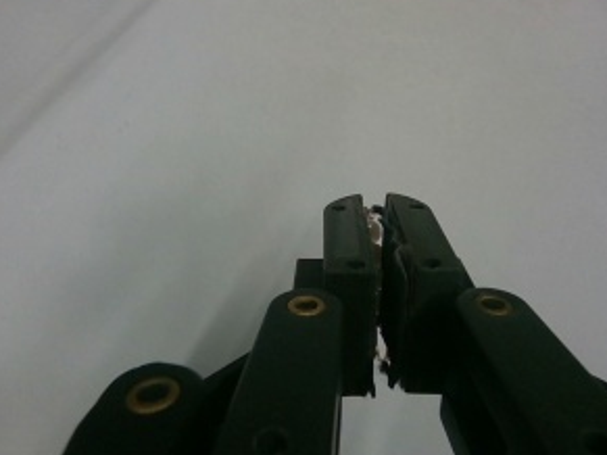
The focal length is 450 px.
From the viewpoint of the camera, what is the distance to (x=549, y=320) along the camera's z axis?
160mm

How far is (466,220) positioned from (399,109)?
5.7 centimetres

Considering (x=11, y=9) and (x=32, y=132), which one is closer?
(x=32, y=132)

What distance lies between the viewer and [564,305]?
0.532 feet

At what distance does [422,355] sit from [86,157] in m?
0.151

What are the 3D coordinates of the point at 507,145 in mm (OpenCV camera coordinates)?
(89, -36, 191)

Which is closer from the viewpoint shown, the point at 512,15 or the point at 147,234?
the point at 147,234

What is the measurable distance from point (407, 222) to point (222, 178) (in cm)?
10.1

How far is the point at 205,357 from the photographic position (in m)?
0.149

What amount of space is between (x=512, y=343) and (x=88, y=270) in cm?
14.1

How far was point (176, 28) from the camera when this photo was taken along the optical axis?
0.683 ft

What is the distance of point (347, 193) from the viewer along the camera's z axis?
0.177 metres

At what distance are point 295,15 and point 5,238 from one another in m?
0.154

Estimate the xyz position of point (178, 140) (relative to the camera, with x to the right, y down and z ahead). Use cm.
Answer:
(-5.0, -3.5, 18.3)

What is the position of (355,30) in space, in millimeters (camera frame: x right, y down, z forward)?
(25, -94, 214)

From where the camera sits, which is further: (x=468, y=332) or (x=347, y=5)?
(x=347, y=5)

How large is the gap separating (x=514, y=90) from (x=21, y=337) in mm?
219

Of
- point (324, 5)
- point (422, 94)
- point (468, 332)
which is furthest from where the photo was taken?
point (324, 5)

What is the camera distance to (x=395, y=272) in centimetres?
8.6

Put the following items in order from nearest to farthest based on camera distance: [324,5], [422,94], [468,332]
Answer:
1. [468,332]
2. [422,94]
3. [324,5]

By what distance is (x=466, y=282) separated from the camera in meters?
0.079

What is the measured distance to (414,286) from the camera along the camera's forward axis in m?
0.078

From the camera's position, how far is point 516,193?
7.12 inches
